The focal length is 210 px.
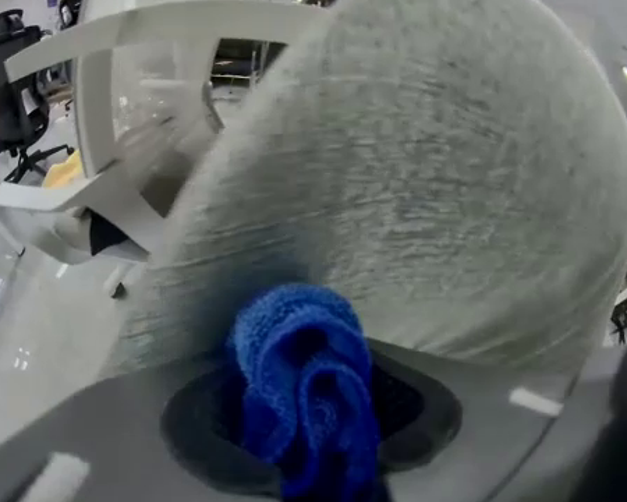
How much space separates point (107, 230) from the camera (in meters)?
0.275

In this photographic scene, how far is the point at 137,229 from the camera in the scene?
10.87 inches

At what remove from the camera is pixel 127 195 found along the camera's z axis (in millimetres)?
247

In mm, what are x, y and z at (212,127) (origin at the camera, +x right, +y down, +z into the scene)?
(-281, -344, 491)

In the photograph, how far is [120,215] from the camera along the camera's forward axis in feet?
0.809

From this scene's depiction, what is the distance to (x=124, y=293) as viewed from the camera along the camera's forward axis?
1.963 feet

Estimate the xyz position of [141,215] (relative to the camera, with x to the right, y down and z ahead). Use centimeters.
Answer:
(-28.0, -5.5, 27.7)

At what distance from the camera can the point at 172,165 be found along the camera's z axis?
364mm

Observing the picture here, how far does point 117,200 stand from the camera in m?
0.234

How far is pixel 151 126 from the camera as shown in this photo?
27.2 cm

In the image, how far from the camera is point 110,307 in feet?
1.813
